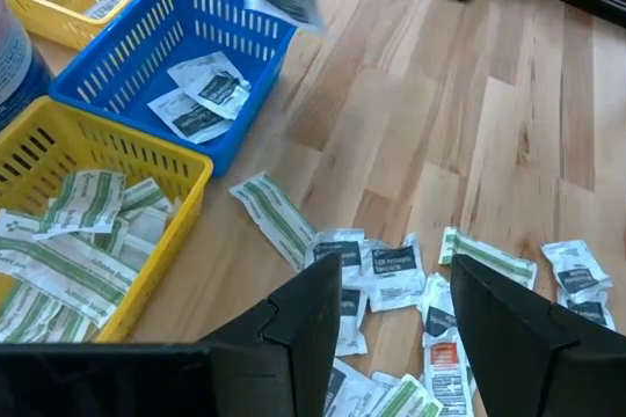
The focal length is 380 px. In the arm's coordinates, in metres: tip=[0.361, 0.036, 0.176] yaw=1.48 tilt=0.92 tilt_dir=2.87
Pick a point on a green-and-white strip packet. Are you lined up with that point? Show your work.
Green-and-white strip packet: at (288, 231)
Where the gripper would land if lowered straight down: (324, 368)
Gap right in the picture ≈ -0.035 m
Gap up in the picture ≈ 0.093 m
Picture right, in the arm's axes = (cos(yaw), sin(yaw)) = (cos(1.48), sin(1.48)) = (0.091, 0.996)
Picture up, in the arm's axes = (-sin(yaw), cos(yaw)) = (-0.996, 0.091)
Move = gap right × picture right + gap up × picture up = -0.035 × (0.091, 0.996) + 0.093 × (-0.996, 0.091) = (-0.096, -0.026) m
Target = tip + move = (0.361, 0.036) + (-0.096, -0.026) = (0.265, 0.010) m
Length of the move = √((-0.096)² + (-0.026)²) = 0.099 m
Lined up (within 0.02 m)? 0.099 ≥ 0.02, so no
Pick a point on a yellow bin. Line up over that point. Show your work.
Yellow bin: at (58, 140)
Where the gripper would land if lowered straight down: (324, 368)
Gap right in the picture ≈ -0.188 m
Gap up in the picture ≈ 0.123 m
Picture right, in the arm's axes = (cos(yaw), sin(yaw)) = (cos(1.48), sin(1.48)) = (0.091, 0.996)
Picture up, in the arm's axes = (-sin(yaw), cos(yaw)) = (-0.996, 0.091)
Move = gap right × picture right + gap up × picture up = -0.188 × (0.091, 0.996) + 0.123 × (-0.996, 0.091) = (-0.140, -0.176) m
Target = tip + move = (0.361, 0.036) + (-0.140, -0.176) = (0.221, -0.140) m
Length of the move = √((-0.140)² + (-0.176)²) = 0.225 m
Lined up to begin with (within 0.02 m)? 0.225 ≥ 0.02, so no
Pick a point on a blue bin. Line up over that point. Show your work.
Blue bin: at (164, 33)
Where the gripper would land if lowered straight down: (324, 368)
Gap right in the picture ≈ -0.156 m
Gap up in the picture ≈ 0.246 m
Picture right, in the arm's axes = (cos(yaw), sin(yaw)) = (cos(1.48), sin(1.48)) = (0.091, 0.996)
Picture up, in the arm's axes = (-sin(yaw), cos(yaw)) = (-0.996, 0.091)
Move = gap right × picture right + gap up × picture up = -0.156 × (0.091, 0.996) + 0.246 × (-0.996, 0.091) = (-0.259, -0.133) m
Target = tip + move = (0.361, 0.036) + (-0.259, -0.133) = (0.102, -0.097) m
Length of the move = √((-0.259)² + (-0.133)²) = 0.291 m
Lined up to begin with (within 0.02 m)? 0.291 ≥ 0.02, so no
